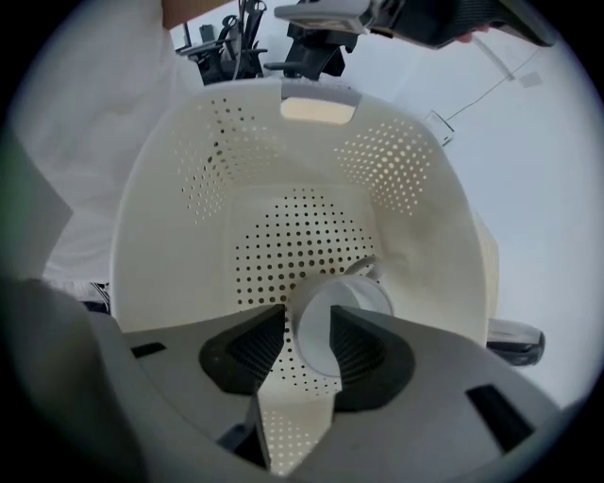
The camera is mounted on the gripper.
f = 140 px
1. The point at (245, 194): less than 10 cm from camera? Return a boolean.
False
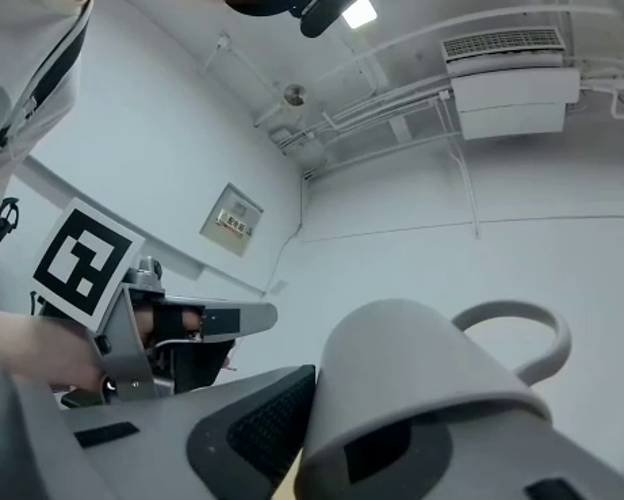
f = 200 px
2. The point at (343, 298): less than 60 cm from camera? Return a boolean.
False
